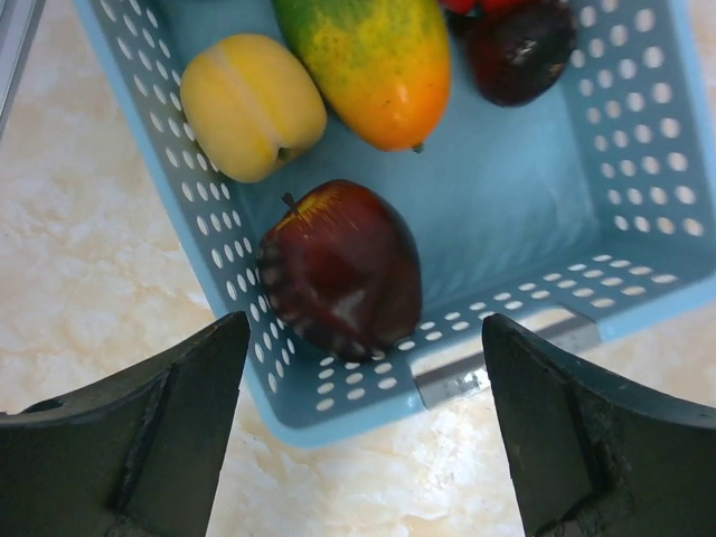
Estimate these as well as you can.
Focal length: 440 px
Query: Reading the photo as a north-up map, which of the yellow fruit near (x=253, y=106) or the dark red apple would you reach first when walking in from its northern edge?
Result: The yellow fruit
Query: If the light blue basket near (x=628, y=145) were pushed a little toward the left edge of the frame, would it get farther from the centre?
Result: No
